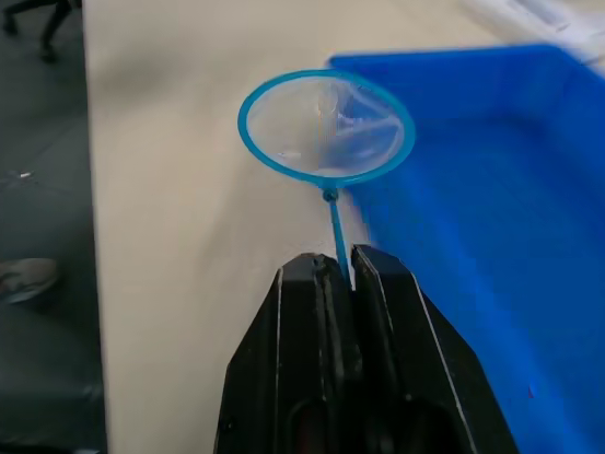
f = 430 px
Give the depth of pixel (x=362, y=112) relative to the camera. Reply in plain English.
Answer: Judging by eye, pixel (x=362, y=112) is 183 mm from the camera.
Which one's further back, pixel (x=435, y=349) or pixel (x=2, y=360)? Reply in plain English.
Answer: Of pixel (x=435, y=349) and pixel (x=2, y=360), the one farther from the camera is pixel (x=2, y=360).
Pixel (x=109, y=287) or pixel (x=365, y=91): which one is farther away from the camera? Reply in plain English.
Answer: Between pixel (x=365, y=91) and pixel (x=109, y=287), the one that lies farther from the camera is pixel (x=109, y=287).
How far does pixel (x=266, y=144) lie from the point of view of this shot? Reply in plain English.
Answer: The camera sees pixel (x=266, y=144) at a depth of 172 mm.
camera to pixel (x=376, y=132) distance pls
Reply in plain English.
Answer: The photo places pixel (x=376, y=132) at a depth of 177 mm.
Checking: how far is pixel (x=362, y=112) from pixel (x=365, y=91)? Reply in plain English.
Answer: The distance of pixel (x=362, y=112) from pixel (x=365, y=91) is about 11 mm.
how far is it pixel (x=266, y=144) to pixel (x=435, y=349)
Reply in plain English.
Answer: The segment joining pixel (x=266, y=144) and pixel (x=435, y=349) has a length of 125 mm.
Pixel (x=109, y=287) and pixel (x=2, y=360): distance? Reply in plain English.
Answer: Pixel (x=109, y=287) and pixel (x=2, y=360) are 161 mm apart.
